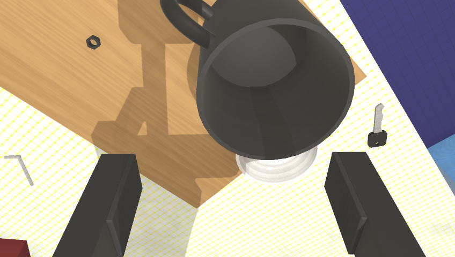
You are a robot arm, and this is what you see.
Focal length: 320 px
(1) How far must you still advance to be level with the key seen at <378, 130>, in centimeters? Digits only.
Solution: 16.9
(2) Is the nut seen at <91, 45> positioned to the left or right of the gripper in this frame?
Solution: left
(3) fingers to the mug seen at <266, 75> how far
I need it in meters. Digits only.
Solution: 0.173
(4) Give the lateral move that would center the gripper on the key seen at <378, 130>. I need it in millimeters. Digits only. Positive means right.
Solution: +153
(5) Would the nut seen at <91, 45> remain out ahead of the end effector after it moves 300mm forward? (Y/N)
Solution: N
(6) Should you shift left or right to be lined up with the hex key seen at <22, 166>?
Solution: left
